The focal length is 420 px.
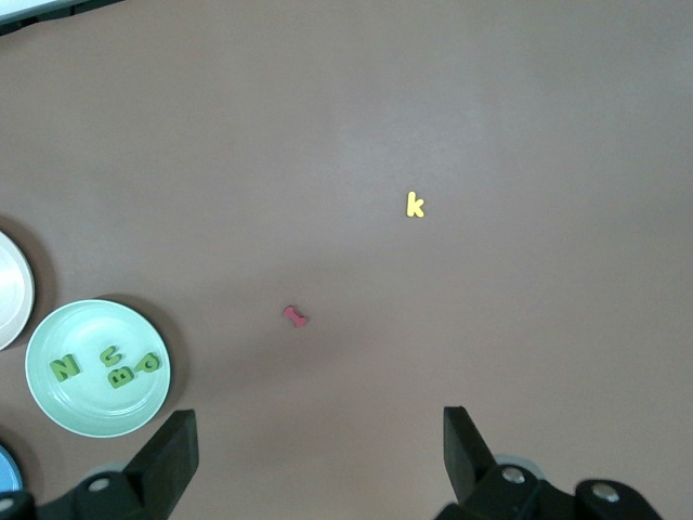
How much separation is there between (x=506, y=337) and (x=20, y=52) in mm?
767

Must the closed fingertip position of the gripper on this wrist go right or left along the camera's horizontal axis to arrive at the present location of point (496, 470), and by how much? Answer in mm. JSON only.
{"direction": "right", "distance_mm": 49}

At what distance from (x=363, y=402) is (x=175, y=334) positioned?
0.288m

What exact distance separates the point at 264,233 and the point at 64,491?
49.5cm

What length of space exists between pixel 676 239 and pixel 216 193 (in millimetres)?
651

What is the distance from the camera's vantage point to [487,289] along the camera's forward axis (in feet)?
1.951

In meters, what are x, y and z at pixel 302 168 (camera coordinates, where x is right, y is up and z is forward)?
(-0.063, 0.127, 0.571)

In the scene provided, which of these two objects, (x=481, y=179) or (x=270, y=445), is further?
(x=270, y=445)

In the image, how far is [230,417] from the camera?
24.14 inches

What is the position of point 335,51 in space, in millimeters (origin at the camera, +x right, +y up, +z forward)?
(-18, 279, 553)

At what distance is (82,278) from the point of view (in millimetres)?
586

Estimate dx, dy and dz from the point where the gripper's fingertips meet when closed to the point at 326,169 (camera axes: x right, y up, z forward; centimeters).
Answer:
(-1.9, 18.6, 40.8)

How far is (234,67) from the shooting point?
554mm

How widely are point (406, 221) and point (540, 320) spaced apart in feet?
0.794

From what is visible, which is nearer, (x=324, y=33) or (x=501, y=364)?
(x=324, y=33)

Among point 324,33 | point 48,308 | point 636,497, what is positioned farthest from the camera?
point 48,308

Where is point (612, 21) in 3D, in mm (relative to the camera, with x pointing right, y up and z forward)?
(351, 320, 553)

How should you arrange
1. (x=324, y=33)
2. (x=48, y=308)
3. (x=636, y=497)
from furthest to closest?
(x=48, y=308) → (x=324, y=33) → (x=636, y=497)

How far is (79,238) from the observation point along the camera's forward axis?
22.81 inches

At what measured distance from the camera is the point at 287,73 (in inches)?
21.89

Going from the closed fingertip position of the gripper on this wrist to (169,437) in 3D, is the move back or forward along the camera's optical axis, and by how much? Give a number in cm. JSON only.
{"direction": "back", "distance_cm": 3.7}

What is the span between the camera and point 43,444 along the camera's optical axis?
0.614 metres

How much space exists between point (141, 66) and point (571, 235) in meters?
0.631

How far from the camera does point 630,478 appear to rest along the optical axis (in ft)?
2.077

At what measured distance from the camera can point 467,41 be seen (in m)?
0.554

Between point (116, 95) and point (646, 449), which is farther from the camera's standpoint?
point (646, 449)

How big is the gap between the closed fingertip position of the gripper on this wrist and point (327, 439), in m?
0.499
